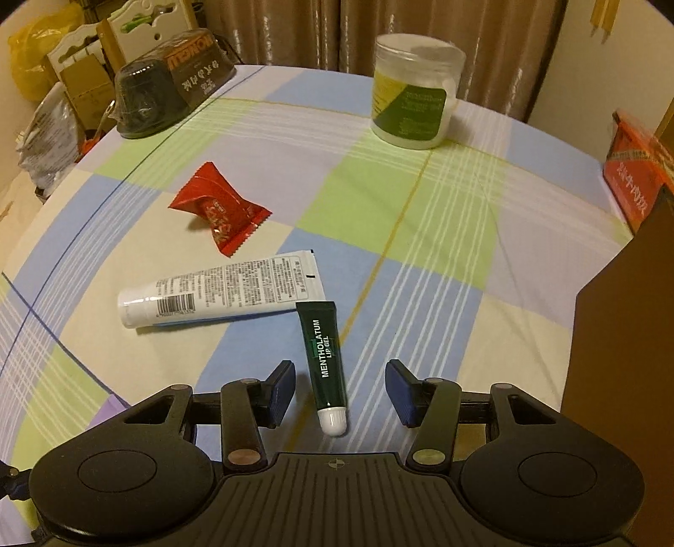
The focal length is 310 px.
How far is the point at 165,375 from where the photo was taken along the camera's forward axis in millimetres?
177

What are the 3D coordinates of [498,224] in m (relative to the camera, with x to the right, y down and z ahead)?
(0.133, -0.055, 0.231)

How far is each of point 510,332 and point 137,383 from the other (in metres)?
0.252

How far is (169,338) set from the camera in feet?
0.621

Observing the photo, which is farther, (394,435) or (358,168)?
(358,168)

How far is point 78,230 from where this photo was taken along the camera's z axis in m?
0.240

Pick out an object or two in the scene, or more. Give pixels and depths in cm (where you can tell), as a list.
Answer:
- small green lip gel tube (324, 359): 17.4 cm
- checked tablecloth (421, 251): 21.8 cm
- black wrapped bowl (169, 90): 28.2 cm
- brown box (619, 379)
- green label (414, 90): 22.0 cm
- red snack packet (218, 209): 21.0 cm

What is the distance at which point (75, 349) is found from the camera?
0.599 ft

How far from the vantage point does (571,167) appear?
0.906 feet

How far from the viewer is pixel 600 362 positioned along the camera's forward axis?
0.135m

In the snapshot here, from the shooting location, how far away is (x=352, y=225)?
9.06 inches

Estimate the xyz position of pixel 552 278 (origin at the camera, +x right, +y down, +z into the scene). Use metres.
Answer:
(0.170, -0.010, 0.206)

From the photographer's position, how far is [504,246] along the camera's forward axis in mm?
220

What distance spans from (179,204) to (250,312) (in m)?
0.101

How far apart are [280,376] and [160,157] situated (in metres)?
0.297

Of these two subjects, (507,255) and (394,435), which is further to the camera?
(507,255)

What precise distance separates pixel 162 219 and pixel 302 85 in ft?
0.830

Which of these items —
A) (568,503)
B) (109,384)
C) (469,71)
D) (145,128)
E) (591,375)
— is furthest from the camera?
(469,71)
